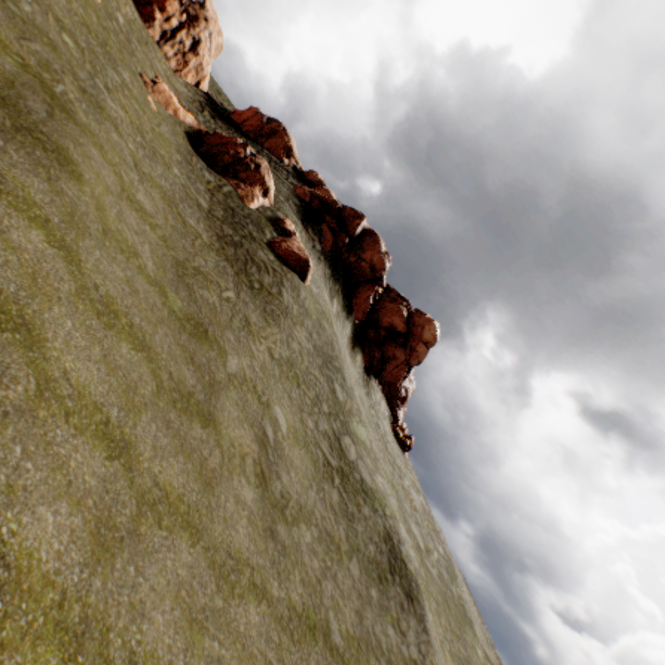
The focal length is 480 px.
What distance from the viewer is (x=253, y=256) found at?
23.0 metres

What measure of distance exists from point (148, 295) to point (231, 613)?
797 centimetres

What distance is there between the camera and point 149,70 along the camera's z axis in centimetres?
2722

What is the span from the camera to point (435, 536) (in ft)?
119

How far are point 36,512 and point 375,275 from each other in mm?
32478

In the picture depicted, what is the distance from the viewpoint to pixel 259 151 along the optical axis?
123ft

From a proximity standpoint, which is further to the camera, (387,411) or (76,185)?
(387,411)

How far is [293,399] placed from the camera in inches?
798

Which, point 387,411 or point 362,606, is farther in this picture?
point 387,411

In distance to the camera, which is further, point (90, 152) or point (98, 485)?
point (90, 152)

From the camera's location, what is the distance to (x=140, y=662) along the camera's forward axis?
287 inches

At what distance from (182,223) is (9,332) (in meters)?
12.7

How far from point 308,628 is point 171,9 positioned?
38.4 meters

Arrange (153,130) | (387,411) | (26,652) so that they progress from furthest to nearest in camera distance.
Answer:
(387,411) → (153,130) → (26,652)

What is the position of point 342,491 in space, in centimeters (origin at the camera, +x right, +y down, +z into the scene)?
(34, 657, 2046)

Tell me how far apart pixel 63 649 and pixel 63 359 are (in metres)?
4.18

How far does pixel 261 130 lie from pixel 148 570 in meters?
38.5

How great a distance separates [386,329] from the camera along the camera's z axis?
44.1m

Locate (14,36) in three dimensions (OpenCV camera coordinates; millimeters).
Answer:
(-9285, -8629, 12594)

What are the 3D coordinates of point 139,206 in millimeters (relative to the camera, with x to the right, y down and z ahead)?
(-6526, -4265, 15251)

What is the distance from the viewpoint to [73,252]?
32.4 ft

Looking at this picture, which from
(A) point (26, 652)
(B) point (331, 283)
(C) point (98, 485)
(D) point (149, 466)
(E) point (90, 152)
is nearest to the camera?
(A) point (26, 652)

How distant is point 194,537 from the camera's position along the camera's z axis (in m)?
10.3
